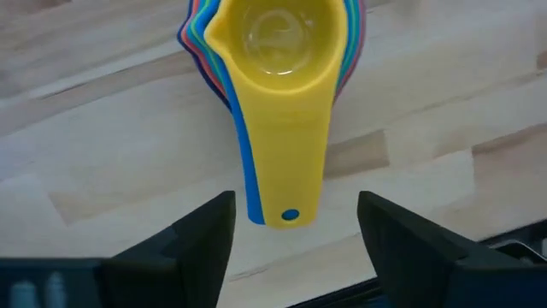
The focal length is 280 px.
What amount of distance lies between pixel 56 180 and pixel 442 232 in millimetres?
233

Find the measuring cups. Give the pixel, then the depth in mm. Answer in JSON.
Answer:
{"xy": [273, 51], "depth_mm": 121}

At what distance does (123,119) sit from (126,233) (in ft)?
0.290

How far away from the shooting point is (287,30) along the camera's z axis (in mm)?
119

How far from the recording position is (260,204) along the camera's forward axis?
0.149 metres

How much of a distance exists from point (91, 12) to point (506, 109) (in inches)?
11.96

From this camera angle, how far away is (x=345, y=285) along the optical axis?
0.251 meters

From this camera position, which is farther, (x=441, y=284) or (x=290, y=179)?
(x=290, y=179)

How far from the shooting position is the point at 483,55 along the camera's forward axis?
20.2 centimetres

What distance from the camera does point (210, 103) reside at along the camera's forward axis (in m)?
0.191

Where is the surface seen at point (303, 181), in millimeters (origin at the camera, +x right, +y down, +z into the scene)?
(14, 13, 141)

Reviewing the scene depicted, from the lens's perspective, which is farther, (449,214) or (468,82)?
(449,214)

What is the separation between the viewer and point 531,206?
0.816 feet

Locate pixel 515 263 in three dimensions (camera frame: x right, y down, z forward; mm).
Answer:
(51, 23, 58)

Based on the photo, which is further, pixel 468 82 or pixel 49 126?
pixel 468 82

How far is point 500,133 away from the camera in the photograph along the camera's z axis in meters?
0.223

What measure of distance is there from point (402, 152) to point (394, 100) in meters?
0.042

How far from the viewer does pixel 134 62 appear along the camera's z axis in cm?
17.8
